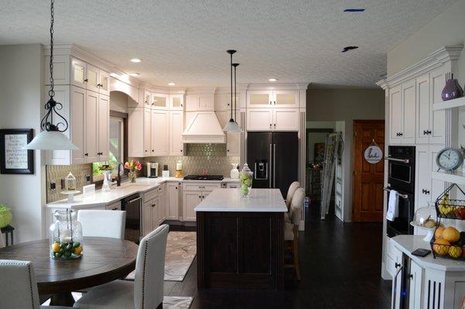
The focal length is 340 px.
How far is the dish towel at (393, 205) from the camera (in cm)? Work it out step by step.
Edge pixels: (395, 190), (391, 221)
Real span ~ 32.8 cm
Span in the image = sqrt((395 - 391)**2 + (221 - 190)**2) = 31 px
Depth = focal length * real span / span in the image = 340 * 32.8 / 31 = 359.7 cm
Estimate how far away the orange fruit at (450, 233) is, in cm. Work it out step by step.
Edge pixels: (441, 234), (460, 234)
Real span ~ 11.1 cm
Span in the image = 460 - 441 = 19 px
Depth = focal length * real span / span in the image = 340 * 11.1 / 19 = 198.6 cm
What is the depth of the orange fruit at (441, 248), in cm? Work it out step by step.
Edge pixels: (432, 246), (450, 246)
Real span ~ 10.7 cm
Span in the image = 450 - 432 = 18 px
Depth = focal length * real span / span in the image = 340 * 10.7 / 18 = 202.1 cm
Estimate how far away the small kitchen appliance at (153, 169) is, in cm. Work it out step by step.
Edge pixels: (152, 162), (152, 177)
Real span ~ 31.7 cm
Span in the image = 177 - 162 = 15 px
Depth = focal length * real span / span in the image = 340 * 31.7 / 15 = 718.5 cm
